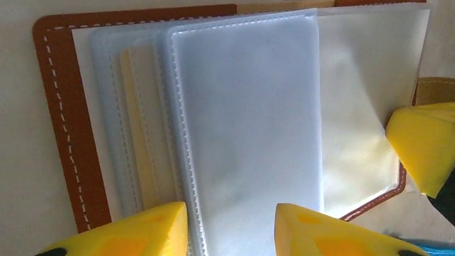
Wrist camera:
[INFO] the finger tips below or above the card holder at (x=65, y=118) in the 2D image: Below.
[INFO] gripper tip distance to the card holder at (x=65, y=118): 6 cm.
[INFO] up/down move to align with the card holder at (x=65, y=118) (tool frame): Up: 3 cm.
